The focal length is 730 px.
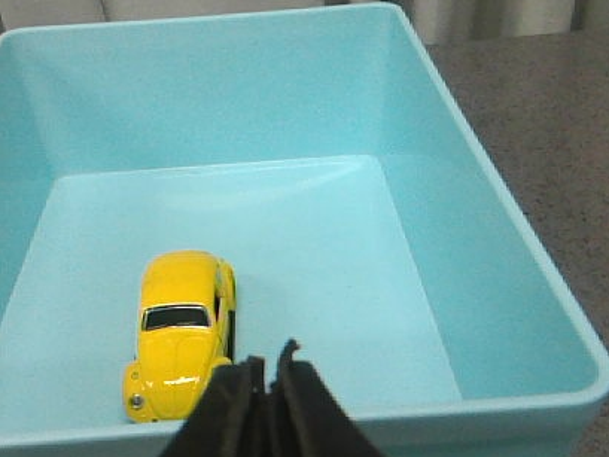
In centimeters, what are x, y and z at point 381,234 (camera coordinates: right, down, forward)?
(4.4, 0.3, 42.2)

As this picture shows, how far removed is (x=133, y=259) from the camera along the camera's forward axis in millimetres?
409

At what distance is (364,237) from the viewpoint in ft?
1.38

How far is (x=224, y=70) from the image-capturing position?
45.3cm

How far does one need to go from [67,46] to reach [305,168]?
0.17 m

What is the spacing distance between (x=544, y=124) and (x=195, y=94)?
24.6cm

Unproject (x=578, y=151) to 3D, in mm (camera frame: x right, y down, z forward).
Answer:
(179, -51, 494)

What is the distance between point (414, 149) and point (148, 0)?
13.03 inches

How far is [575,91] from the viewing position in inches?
22.29

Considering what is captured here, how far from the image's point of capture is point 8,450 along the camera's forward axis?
0.18 metres

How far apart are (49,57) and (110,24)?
4.3 cm

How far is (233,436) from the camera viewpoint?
9.1cm

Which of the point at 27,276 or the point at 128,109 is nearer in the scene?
the point at 27,276

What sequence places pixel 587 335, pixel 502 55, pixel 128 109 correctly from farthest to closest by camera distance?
pixel 502 55, pixel 128 109, pixel 587 335

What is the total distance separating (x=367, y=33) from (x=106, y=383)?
0.843 ft

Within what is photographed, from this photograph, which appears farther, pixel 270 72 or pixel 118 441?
pixel 270 72

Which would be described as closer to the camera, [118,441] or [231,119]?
[118,441]

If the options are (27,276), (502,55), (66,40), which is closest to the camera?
(27,276)

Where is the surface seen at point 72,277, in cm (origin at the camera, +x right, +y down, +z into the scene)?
(-12.9, 2.7, 39.8)

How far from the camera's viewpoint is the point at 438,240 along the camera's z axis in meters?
0.35

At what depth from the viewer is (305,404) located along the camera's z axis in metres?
0.10

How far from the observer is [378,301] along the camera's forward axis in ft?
1.23
